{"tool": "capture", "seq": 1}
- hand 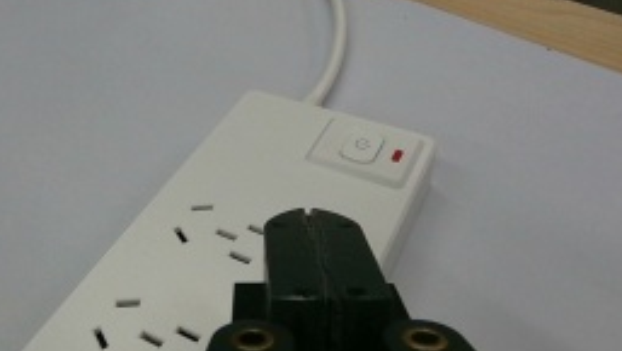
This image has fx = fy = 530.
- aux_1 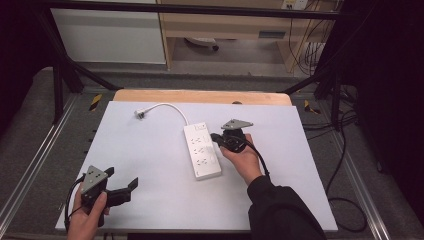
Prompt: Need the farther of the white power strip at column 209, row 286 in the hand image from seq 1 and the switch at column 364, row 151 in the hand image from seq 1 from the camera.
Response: the switch

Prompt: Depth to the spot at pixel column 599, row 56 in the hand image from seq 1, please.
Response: 33cm

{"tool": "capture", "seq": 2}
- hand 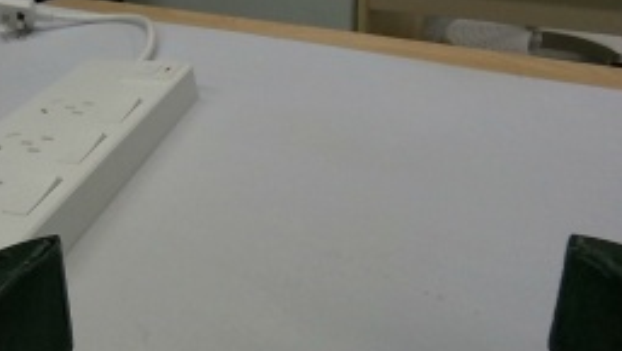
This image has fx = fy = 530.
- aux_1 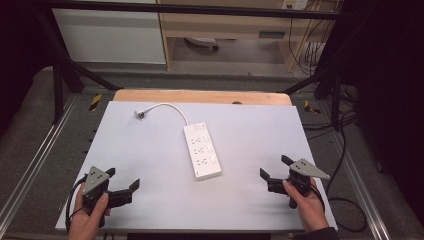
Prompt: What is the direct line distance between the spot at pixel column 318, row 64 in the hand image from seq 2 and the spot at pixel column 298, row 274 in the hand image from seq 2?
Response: 24cm

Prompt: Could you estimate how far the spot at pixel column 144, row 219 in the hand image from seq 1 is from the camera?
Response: 18cm

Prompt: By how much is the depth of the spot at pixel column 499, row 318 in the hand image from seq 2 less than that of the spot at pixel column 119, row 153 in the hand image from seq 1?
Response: 4cm

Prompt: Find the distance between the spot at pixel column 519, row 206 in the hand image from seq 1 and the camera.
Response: 22cm

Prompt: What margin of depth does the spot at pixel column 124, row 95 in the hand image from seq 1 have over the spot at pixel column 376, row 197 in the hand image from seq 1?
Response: 9cm

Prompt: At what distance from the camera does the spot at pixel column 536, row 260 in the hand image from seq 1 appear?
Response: 20cm

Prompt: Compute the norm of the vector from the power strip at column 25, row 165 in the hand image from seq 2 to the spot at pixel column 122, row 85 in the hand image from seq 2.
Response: 10cm

